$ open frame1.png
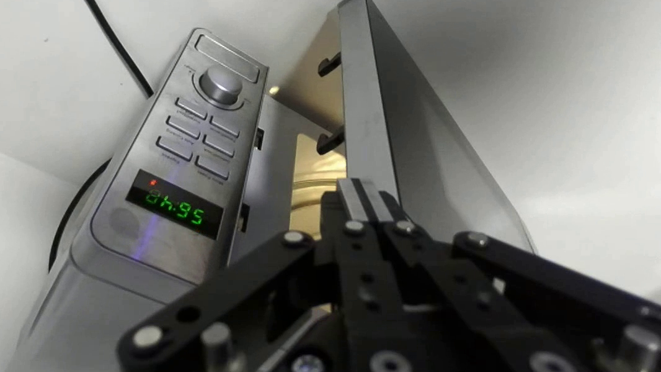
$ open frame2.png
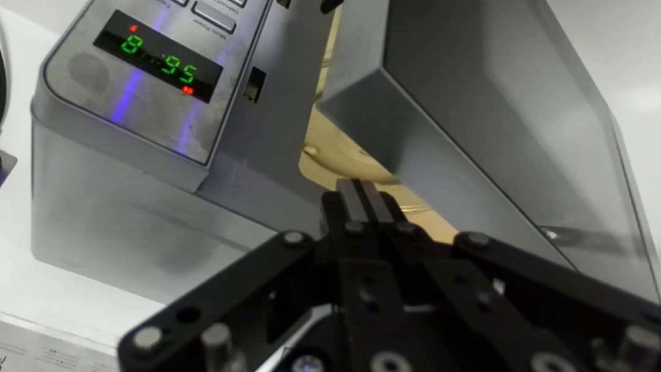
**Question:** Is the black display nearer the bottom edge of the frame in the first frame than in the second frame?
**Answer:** yes

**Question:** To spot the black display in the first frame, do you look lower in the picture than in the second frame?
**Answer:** yes

